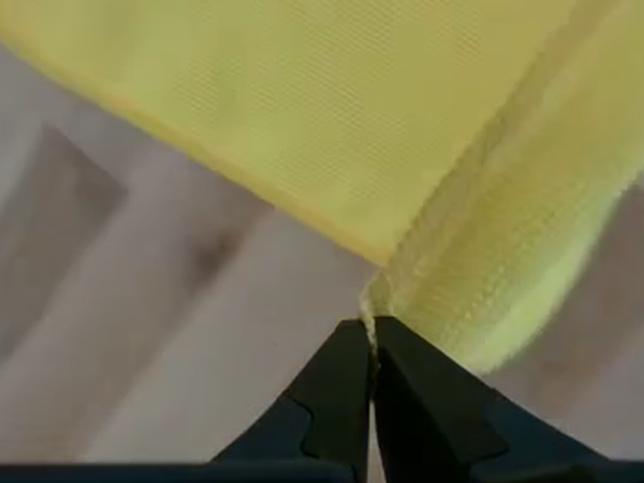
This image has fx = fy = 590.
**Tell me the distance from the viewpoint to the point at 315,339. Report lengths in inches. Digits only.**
9

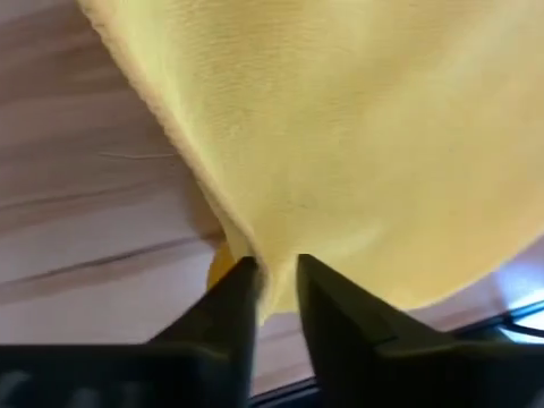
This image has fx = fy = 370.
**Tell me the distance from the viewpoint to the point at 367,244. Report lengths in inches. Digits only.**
6

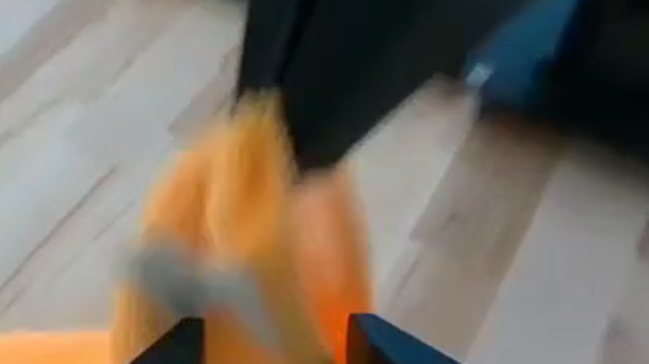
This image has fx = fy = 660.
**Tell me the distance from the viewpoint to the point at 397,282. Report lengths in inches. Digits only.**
11

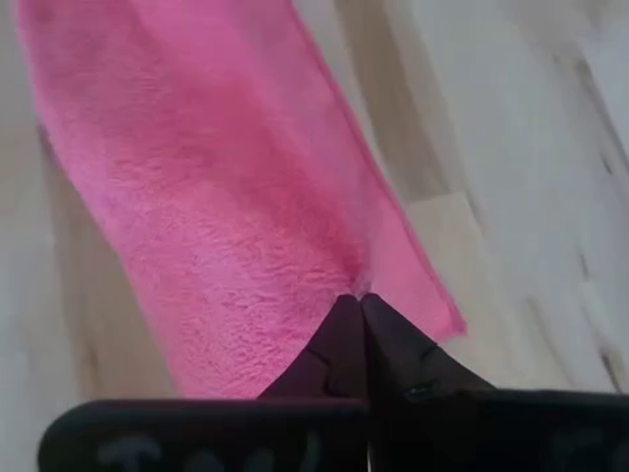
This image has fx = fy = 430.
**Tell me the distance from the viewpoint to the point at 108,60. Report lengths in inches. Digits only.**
9

